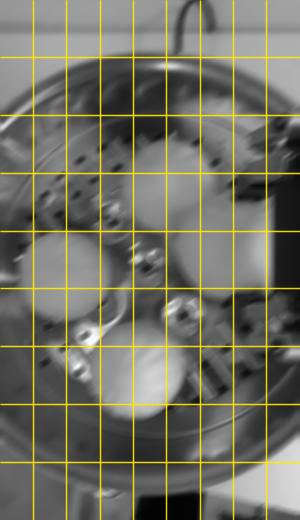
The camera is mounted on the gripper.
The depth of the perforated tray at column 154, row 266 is 12 inches.
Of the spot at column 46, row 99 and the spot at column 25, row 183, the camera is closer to the spot at column 46, row 99.
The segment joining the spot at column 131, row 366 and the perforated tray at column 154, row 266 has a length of 3 inches.
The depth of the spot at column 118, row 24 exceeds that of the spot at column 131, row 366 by 8 inches.
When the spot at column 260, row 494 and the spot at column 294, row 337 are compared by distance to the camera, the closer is the spot at column 294, row 337.
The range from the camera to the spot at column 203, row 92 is 9 inches.
